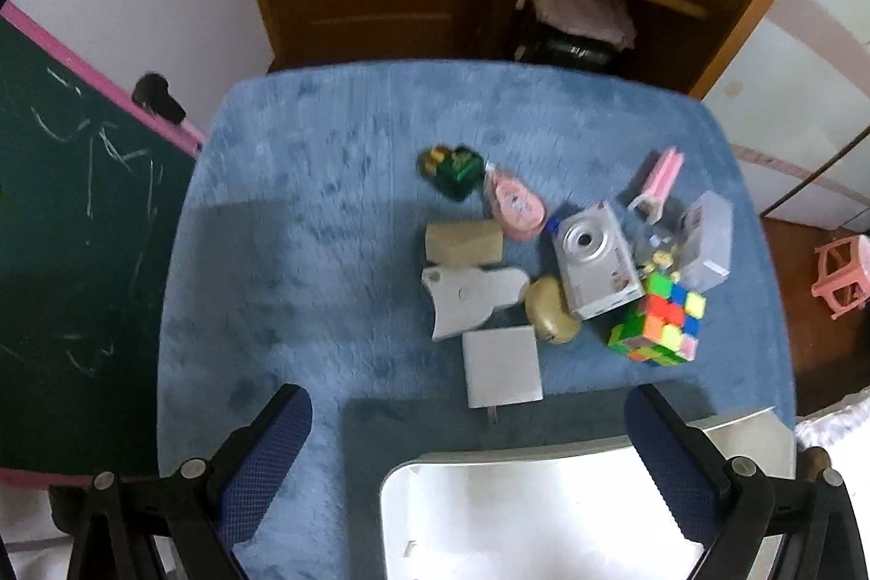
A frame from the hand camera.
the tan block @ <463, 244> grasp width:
0.03m.
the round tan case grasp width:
0.03m.
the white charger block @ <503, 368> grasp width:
0.05m.
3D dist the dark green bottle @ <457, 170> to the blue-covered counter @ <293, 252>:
0.14m.
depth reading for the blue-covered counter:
0.27m.
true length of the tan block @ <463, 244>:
0.06m.
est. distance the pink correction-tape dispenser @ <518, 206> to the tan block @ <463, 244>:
0.06m.
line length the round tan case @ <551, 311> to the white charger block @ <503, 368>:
0.05m.
